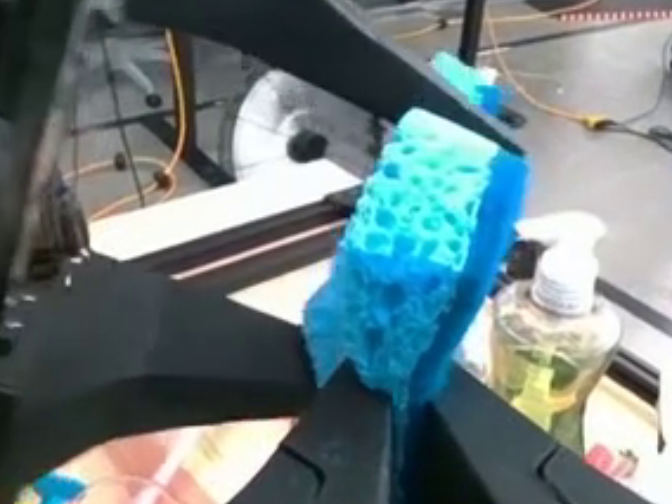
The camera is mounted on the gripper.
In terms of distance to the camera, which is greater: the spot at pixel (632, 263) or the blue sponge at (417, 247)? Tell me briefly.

The spot at pixel (632, 263) lies farther out.

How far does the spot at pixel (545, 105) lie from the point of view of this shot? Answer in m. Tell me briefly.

Around 3.494 meters.

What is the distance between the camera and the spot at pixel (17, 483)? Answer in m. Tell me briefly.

Depth: 0.136 meters.

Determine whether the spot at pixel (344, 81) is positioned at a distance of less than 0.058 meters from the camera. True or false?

False

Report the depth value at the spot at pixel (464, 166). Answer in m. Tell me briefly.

The spot at pixel (464, 166) sits about 0.088 meters away.

